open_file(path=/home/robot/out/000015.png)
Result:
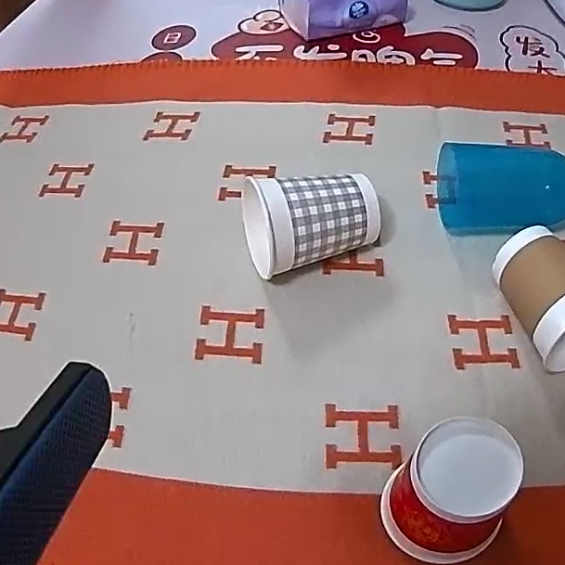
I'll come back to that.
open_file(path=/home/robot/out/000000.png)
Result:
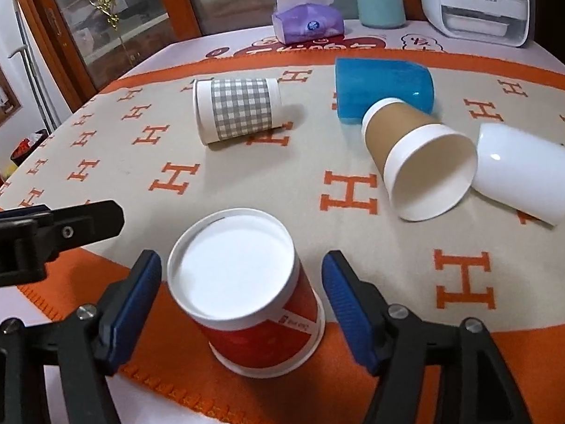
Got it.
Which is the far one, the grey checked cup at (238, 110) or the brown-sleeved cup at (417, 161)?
the grey checked cup
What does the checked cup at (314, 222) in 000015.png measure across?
60 mm
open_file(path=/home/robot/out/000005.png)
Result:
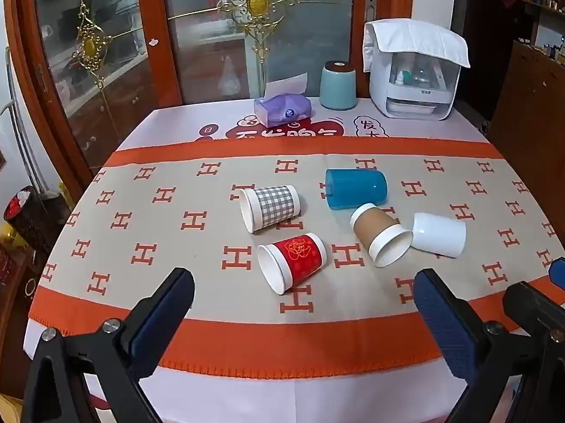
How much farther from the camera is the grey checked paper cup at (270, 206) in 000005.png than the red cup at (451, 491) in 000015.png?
164 mm
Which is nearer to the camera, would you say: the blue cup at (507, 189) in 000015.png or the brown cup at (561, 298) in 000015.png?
the brown cup
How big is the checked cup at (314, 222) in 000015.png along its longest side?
102 mm
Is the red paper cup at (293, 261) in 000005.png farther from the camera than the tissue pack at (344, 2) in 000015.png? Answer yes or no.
no
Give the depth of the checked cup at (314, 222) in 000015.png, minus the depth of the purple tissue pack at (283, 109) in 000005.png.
-282 mm
